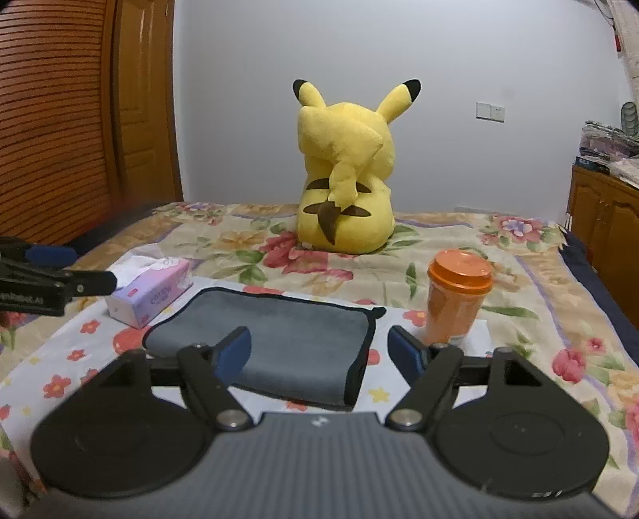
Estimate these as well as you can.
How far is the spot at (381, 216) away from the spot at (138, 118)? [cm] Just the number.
160.7
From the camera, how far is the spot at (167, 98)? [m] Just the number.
1.549
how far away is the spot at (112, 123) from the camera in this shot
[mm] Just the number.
744
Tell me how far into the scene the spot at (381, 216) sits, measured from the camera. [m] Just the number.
0.678
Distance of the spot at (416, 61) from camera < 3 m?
Yep.
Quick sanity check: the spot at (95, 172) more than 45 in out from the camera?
Nope.
